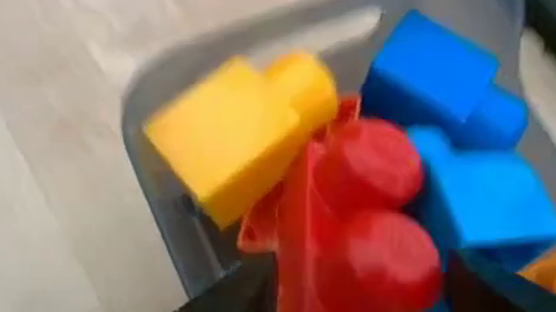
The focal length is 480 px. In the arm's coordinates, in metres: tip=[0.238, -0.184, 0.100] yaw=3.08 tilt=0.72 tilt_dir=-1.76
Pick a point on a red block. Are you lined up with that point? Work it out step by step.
Red block: at (356, 250)
Going straight down, the gripper lands at: (360, 268)
Error right in the image ≈ -0.001 m
Error up in the image ≈ 0.004 m
Image right, in the arm's axes = (cos(yaw), sin(yaw)) = (cos(3.08), sin(3.08)) = (-0.998, 0.062)
Image up, in the arm's axes = (-sin(yaw), cos(yaw)) = (-0.062, -0.998)
Move = error right × image right + error up × image up = -0.001 × (-0.998, 0.062) + 0.004 × (-0.062, -0.998) = (0.001, -0.004) m
New position = tip + move = (0.238, -0.184) + (0.001, -0.004) = (0.239, -0.188) m
Distance to move = √(0.001² + (-0.004)²) = 0.004 m
Lined up (within 0.02 m)? 0.004 < 0.02, so yes
